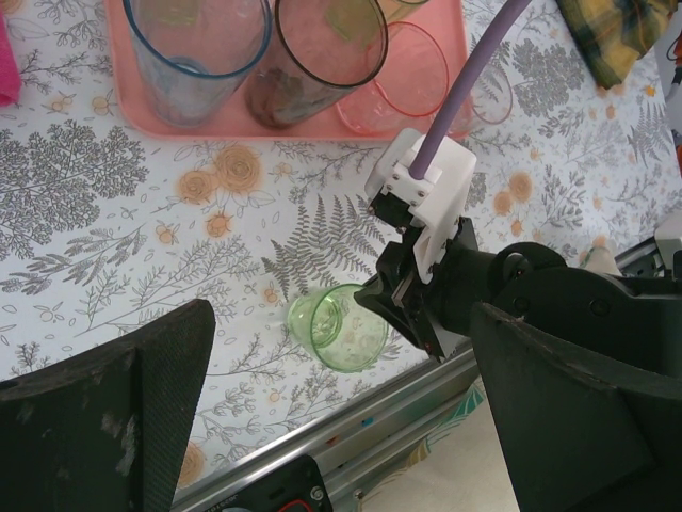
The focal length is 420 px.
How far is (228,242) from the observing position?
383 mm

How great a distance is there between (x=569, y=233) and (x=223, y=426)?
511 mm

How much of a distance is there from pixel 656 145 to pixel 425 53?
47.3cm

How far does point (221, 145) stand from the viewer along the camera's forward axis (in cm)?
38.3

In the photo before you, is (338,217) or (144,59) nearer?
(144,59)

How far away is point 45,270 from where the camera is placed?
322mm

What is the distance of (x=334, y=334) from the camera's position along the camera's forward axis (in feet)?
1.27

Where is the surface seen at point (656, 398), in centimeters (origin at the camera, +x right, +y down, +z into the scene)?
(4.9, 2.2, 6.3)

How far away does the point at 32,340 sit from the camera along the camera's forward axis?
1.040 ft

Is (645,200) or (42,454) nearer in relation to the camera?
(42,454)

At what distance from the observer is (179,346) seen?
11.9cm

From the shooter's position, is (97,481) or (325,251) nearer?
(97,481)

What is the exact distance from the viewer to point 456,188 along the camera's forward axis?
0.22 metres

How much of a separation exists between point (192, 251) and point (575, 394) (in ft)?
1.11

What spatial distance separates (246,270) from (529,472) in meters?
0.32

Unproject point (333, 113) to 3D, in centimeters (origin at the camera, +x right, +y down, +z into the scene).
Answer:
(-0.4, -14.7, 42.8)

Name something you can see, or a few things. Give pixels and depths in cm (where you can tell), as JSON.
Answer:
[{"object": "white bracket", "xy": [432, 185], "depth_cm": 20.4}, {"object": "lavender cable", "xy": [480, 64]}]

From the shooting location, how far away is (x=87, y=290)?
0.33 metres
